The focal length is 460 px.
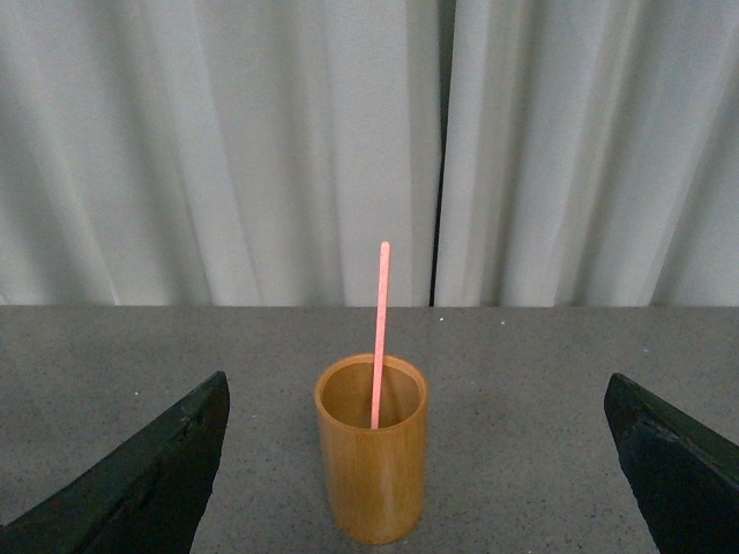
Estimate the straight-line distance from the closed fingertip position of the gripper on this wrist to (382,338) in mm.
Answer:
249

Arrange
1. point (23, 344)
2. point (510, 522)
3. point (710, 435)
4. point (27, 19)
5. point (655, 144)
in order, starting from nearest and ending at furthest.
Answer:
point (710, 435) → point (510, 522) → point (27, 19) → point (655, 144) → point (23, 344)

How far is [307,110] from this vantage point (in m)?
0.553

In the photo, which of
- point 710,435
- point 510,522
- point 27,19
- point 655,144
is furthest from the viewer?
point 655,144

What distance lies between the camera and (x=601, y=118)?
53.0 cm

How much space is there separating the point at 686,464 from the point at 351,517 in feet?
1.034

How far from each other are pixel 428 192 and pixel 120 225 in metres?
0.409

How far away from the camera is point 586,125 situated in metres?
0.520

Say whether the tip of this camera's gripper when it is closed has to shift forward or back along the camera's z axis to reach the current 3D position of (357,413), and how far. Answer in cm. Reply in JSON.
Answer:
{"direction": "forward", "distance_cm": 27.5}

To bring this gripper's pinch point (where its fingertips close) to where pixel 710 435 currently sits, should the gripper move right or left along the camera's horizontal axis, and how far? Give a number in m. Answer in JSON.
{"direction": "right", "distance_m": 0.050}

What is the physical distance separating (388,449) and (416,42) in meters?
0.404

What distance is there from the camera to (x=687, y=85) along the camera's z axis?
19.72 inches

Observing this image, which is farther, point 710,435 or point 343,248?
point 343,248

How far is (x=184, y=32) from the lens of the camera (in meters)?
0.470

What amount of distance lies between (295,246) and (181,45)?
267mm

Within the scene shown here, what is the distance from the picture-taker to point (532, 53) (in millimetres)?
521

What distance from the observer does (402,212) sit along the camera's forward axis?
1.882 ft

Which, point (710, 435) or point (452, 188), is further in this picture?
point (452, 188)

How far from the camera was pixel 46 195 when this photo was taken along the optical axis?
62.0 centimetres

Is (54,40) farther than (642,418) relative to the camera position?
Yes

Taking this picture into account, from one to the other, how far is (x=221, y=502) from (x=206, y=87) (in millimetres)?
416

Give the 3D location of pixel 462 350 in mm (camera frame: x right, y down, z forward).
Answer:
(113, 83, 565)

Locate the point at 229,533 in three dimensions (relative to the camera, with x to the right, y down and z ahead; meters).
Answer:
(-0.113, 0.201, 0.365)

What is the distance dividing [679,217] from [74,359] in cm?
80.0

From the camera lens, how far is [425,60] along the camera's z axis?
0.497 meters

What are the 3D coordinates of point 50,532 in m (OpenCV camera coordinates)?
(-0.042, 0.033, 0.059)

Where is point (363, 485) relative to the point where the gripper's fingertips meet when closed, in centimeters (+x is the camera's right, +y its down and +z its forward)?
(-1.3, 11.8, 21.8)
